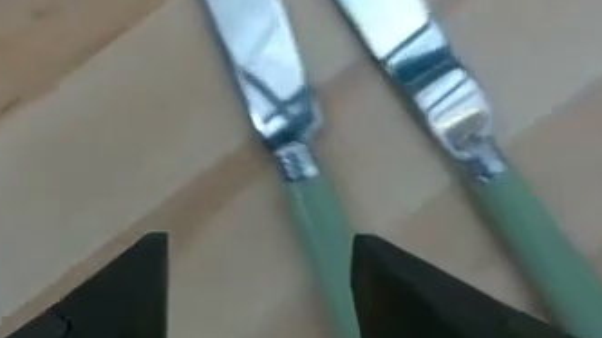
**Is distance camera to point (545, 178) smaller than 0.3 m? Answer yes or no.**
Yes.

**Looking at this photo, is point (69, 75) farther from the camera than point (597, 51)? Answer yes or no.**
No.

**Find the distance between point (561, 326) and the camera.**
0.195 m.

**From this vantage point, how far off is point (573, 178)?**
0.186 m.

